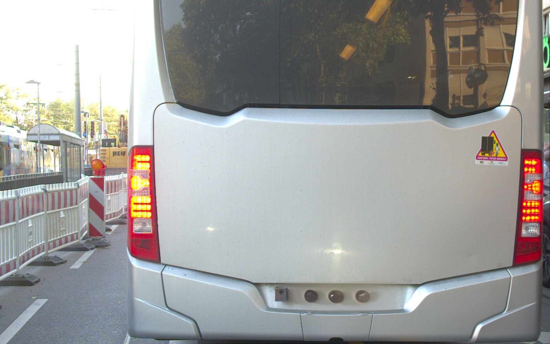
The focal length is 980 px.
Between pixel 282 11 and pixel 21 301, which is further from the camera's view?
pixel 21 301

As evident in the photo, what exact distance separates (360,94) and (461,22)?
0.71 m

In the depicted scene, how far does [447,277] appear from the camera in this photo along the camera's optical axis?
5706mm

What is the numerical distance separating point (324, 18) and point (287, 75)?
0.40 m

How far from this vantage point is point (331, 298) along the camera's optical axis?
5661 millimetres

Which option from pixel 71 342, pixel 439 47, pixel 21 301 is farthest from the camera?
pixel 21 301

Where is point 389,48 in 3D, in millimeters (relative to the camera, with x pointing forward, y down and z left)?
(5689, -692, -671)

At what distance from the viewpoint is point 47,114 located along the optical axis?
3886cm

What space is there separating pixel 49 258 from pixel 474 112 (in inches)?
363

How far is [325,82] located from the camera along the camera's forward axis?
5686 mm

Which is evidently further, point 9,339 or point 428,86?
point 9,339

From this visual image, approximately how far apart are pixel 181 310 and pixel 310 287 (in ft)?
2.49

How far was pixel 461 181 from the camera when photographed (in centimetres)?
571

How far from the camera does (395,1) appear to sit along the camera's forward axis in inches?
225

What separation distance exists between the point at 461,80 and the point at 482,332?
4.81 feet

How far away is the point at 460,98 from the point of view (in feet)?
18.8

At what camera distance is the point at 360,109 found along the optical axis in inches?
224

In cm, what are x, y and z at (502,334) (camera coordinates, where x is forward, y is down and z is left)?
(570, 96, -133)

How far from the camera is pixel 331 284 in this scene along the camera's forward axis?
224 inches

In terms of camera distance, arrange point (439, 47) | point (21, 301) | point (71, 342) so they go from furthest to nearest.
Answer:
point (21, 301) > point (71, 342) > point (439, 47)

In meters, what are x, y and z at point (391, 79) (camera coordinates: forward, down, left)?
(5.71, -0.51, -0.69)

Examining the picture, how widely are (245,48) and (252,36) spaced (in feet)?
0.33

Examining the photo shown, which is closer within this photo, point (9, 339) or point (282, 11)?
point (282, 11)
